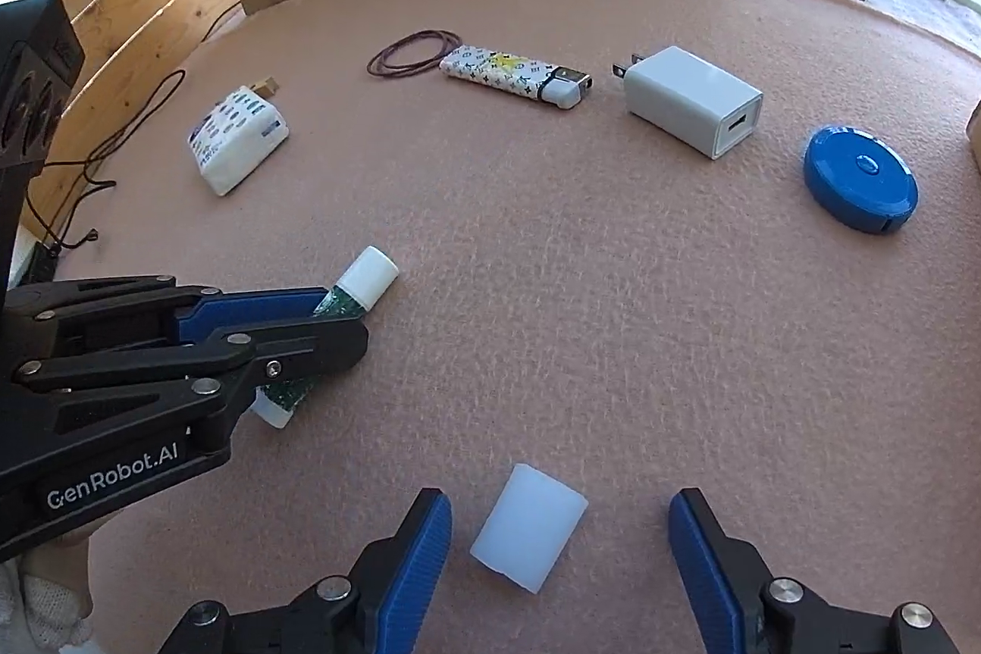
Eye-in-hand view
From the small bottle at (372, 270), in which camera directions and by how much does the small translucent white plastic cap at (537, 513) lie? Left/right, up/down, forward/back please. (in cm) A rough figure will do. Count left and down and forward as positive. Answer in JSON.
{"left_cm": -6, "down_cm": 7, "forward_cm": -3}
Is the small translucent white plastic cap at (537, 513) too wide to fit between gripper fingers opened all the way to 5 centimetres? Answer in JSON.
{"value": false}
